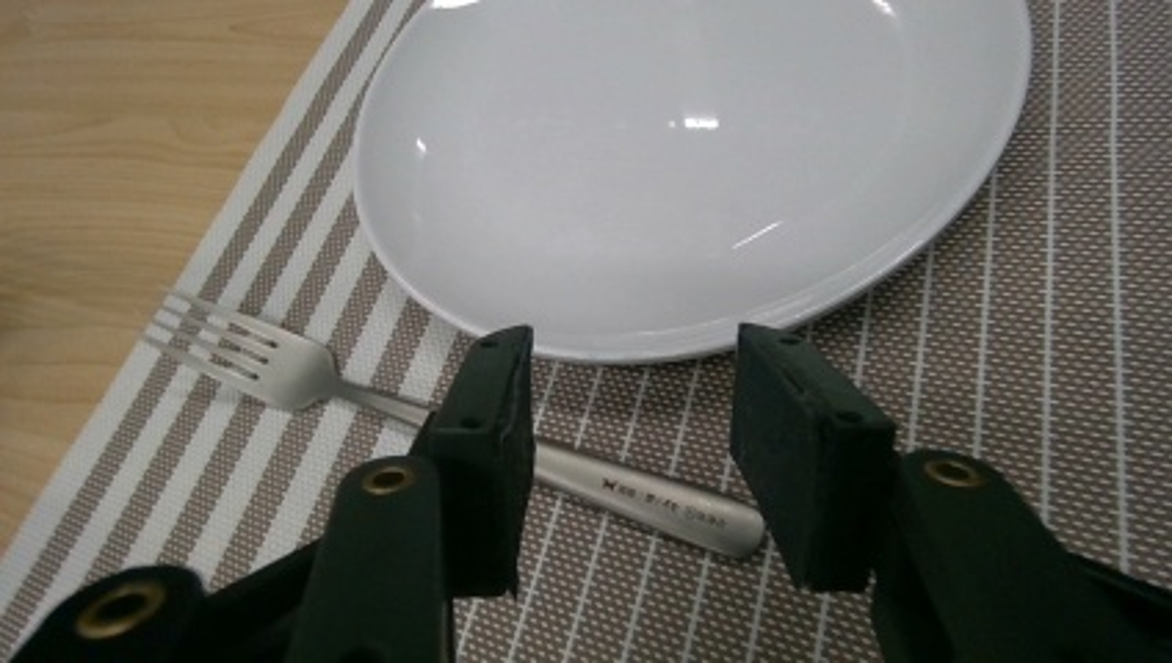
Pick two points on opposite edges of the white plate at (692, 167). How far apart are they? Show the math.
Physical size ≈ 17.5 cm
Opposite edges: (357, 180), (982, 180)
Size in pixels = 982 − 357 = 625 px
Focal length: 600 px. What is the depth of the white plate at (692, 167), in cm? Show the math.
Distance = focal length × physical size ÷ size in pixels = 600 × 17.5 ÷ 625 = 16.8 cm
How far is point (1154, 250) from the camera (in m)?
0.14
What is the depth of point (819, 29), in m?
0.19
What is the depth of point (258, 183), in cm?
24.0
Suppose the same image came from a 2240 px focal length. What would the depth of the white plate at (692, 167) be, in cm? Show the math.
Distance = focal length × physical size ÷ size in pixels = 2240 × 17.5 ÷ 625 = 62.7 cm
